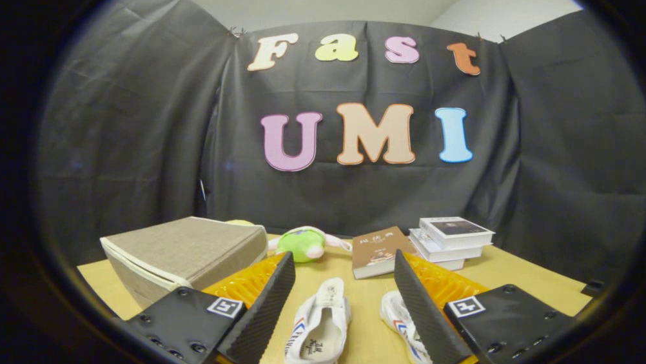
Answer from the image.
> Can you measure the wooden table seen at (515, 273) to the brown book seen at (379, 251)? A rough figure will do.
0.43 m
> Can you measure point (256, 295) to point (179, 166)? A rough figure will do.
1.07 m
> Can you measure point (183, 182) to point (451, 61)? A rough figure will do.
1.61 m
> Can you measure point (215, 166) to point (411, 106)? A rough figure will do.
1.06 m
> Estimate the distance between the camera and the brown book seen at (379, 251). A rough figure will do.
0.56 m
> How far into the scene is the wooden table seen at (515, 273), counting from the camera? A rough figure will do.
0.34 m
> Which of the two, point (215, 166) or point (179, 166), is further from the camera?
point (215, 166)
